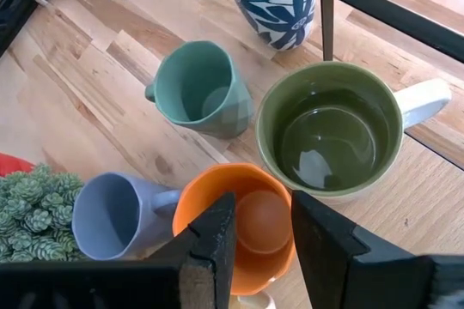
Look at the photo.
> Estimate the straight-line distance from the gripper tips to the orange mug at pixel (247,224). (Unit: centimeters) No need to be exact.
Approx. 17 cm
